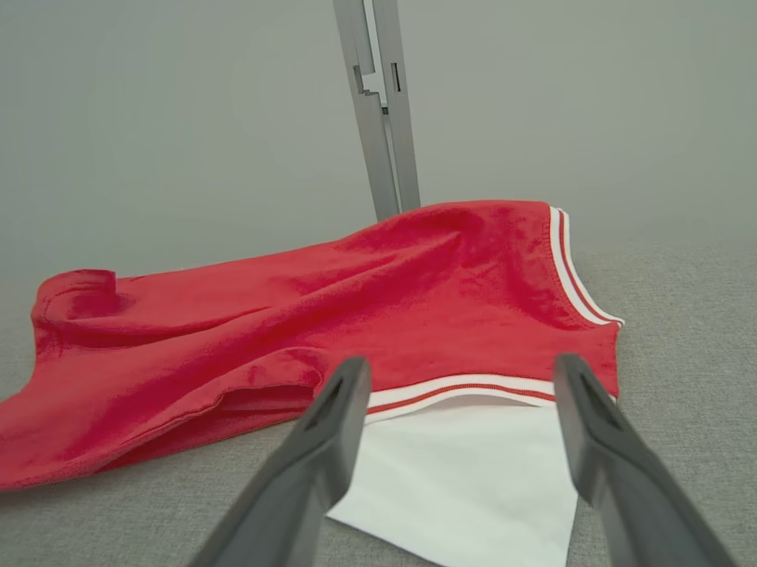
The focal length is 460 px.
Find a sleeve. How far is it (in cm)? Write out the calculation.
Location: (462, 492)
Edge pixels: (440, 565), (499, 397)
Span in pixels = sqrt((499 - 440)^2 + (565 - 397)^2) = 178 px
True span: about 9.0 cm
Distance from the camera = focal length * true span / span in pixels = 460 * 9.0 / 178 = 23.3 cm
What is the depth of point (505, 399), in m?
0.254
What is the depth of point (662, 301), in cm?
35.1
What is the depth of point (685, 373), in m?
0.284
